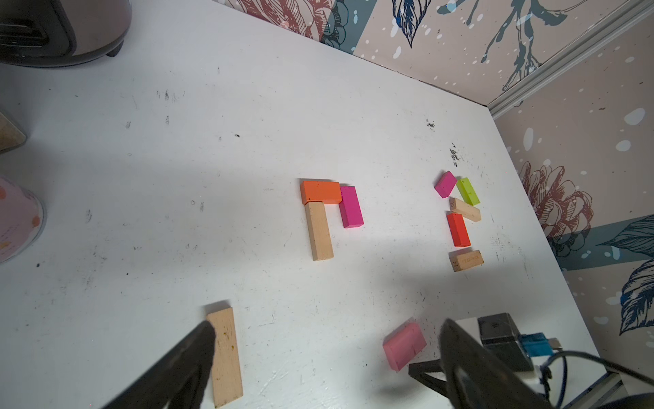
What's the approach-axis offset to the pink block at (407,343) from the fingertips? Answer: 13.2 cm.
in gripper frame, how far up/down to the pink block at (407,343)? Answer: Down 21.2 cm.
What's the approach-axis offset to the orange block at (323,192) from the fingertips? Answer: 24.4 cm.
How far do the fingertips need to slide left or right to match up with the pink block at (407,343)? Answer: Right 11.1 cm.
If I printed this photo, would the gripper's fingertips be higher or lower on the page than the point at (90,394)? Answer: Higher.
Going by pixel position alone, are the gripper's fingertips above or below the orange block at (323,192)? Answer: Below.
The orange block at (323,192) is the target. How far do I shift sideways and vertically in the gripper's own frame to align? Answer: Left 0.2 cm; down 5.5 cm.
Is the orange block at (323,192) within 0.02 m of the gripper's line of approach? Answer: No.
